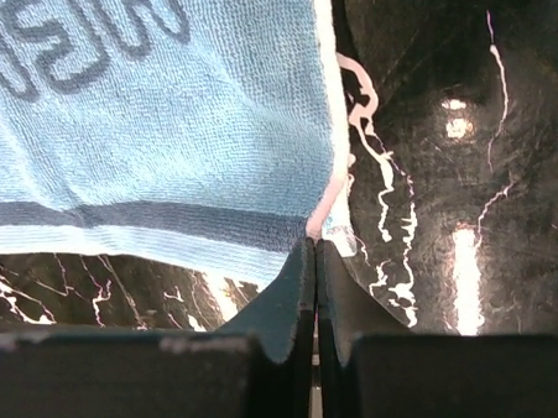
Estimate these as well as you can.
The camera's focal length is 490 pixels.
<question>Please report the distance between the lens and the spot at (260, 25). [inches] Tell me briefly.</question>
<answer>Approximately 5.9 inches.</answer>
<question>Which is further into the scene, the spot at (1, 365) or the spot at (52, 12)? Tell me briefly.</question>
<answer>The spot at (52, 12) is more distant.</answer>
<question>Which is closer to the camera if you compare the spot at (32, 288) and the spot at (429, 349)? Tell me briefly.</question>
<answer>The spot at (429, 349) is closer.</answer>
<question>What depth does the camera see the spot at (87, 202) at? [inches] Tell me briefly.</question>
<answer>8.4 inches, roughly.</answer>
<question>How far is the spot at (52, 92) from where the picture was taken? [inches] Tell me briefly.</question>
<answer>Looks like 7.2 inches.</answer>
